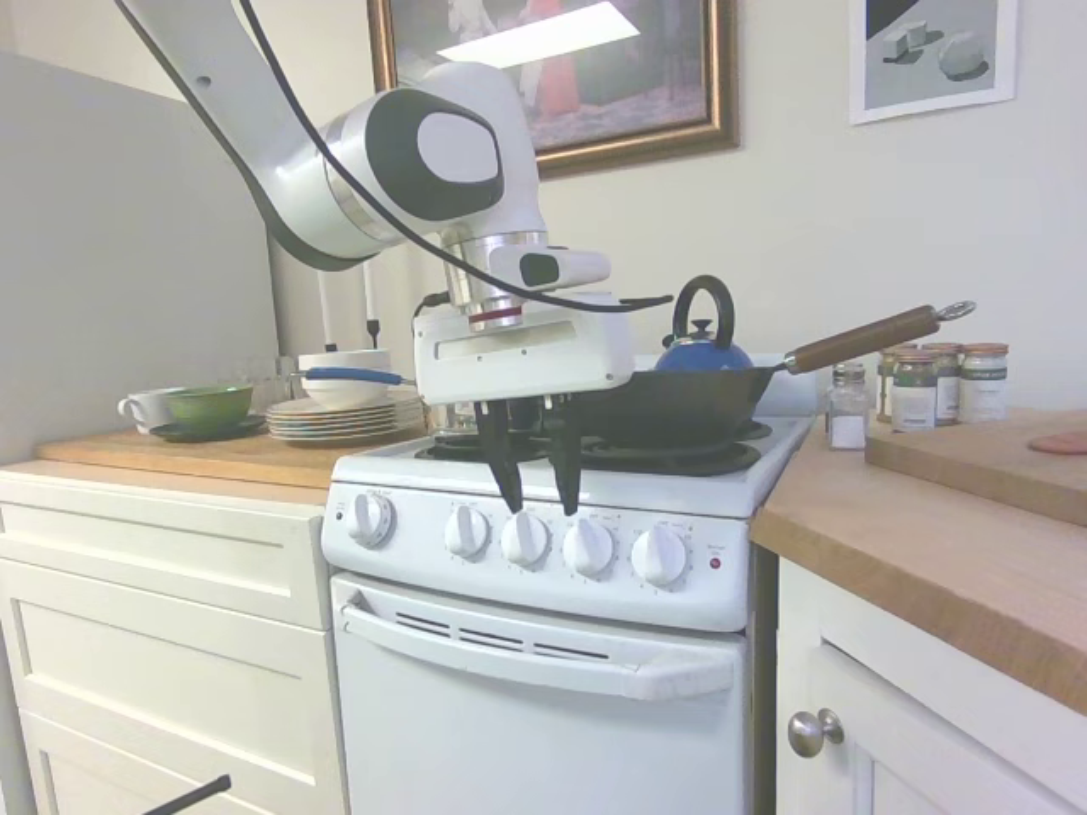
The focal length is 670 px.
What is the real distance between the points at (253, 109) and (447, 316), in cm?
20.2
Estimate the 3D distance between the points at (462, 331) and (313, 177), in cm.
16.4
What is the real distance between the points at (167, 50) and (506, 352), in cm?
29.9
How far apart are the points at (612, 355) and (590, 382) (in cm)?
2.9
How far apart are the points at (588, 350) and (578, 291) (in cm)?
4.4
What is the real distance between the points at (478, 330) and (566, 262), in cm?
10.7
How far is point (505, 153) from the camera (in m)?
0.50
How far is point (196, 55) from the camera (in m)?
0.43
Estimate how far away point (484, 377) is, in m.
0.55
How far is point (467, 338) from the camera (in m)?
0.56
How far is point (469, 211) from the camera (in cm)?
46.3
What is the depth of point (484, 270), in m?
0.50
